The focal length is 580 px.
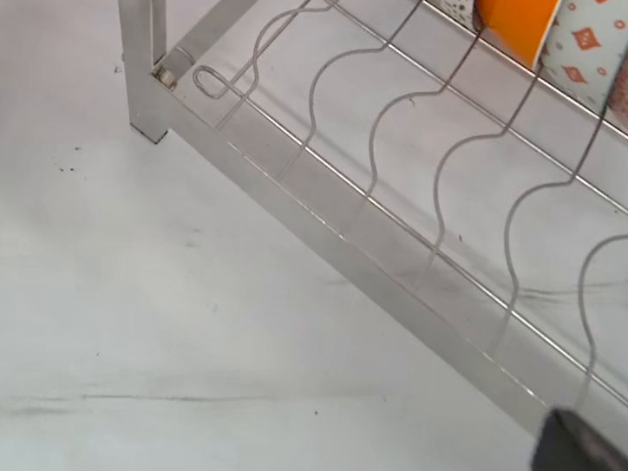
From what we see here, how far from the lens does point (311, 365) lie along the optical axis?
0.968 feet

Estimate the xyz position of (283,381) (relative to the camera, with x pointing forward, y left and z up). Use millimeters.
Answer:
(290, 17, -60)

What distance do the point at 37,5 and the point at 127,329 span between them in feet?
0.640

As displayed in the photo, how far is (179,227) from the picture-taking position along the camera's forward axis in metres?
0.301

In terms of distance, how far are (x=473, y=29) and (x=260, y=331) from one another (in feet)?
0.626

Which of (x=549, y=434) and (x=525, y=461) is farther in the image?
(x=525, y=461)

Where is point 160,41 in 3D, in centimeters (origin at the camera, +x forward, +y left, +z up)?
(23.9, 6.7, 8.0)

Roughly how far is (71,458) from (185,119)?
0.144m

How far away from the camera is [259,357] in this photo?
29.0cm

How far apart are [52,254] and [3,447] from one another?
0.079 meters

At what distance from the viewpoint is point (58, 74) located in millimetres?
313

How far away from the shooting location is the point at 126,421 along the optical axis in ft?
0.883

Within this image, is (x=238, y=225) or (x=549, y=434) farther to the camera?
(x=238, y=225)

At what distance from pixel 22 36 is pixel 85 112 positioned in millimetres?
64

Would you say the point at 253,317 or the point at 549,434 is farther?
the point at 253,317

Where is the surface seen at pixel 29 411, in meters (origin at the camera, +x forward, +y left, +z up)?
(0.261, 0.126, -0.070)

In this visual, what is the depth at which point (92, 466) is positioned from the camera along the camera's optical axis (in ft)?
0.856

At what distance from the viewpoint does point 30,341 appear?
10.61 inches

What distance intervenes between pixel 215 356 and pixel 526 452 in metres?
0.149

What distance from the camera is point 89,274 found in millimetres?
284

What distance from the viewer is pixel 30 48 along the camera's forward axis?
1.030 ft
